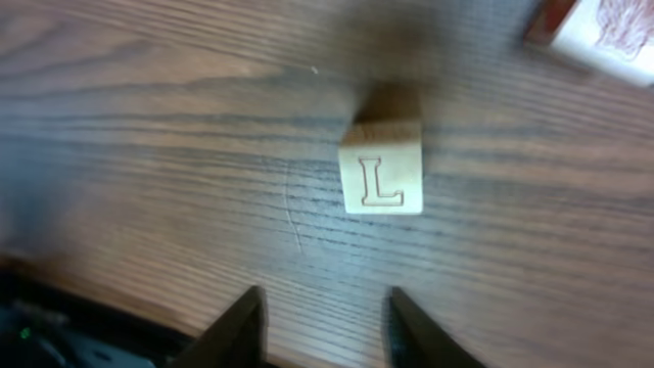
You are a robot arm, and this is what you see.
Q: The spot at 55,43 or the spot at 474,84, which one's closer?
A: spot at 474,84
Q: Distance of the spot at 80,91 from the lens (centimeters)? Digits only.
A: 17.9
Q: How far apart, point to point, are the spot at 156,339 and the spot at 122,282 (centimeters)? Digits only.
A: 5.0
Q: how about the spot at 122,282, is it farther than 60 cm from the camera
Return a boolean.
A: False
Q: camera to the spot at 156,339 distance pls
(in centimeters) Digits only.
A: 24.6
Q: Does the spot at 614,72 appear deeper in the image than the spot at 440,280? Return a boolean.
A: False
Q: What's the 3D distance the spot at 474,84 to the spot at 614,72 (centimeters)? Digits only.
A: 4.4
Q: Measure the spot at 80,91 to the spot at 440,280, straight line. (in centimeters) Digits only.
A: 21.8
